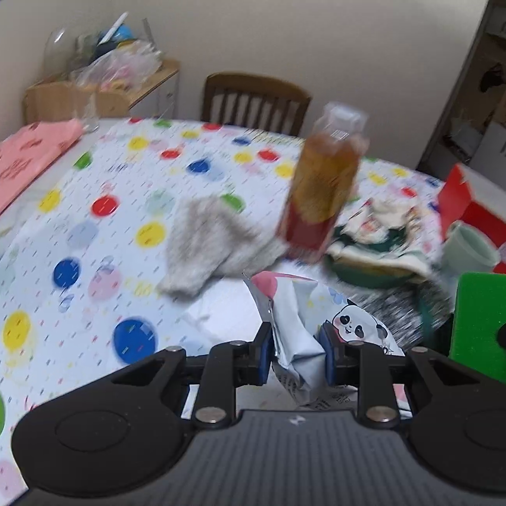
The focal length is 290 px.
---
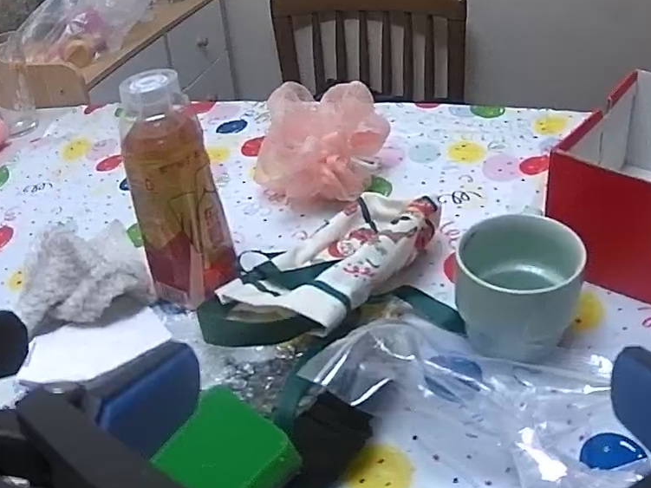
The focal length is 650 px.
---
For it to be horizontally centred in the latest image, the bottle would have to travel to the right.
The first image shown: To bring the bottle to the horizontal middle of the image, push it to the left.
